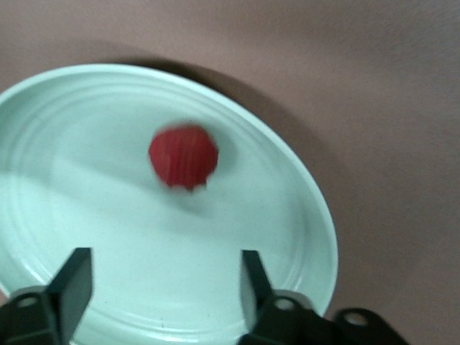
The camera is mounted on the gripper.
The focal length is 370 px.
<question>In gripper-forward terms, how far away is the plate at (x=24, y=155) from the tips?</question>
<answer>about 0.042 m</answer>
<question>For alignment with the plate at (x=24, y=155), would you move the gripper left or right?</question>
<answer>left</answer>
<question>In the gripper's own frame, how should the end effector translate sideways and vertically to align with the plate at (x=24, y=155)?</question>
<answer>left by 0.079 m, up by 0.050 m</answer>
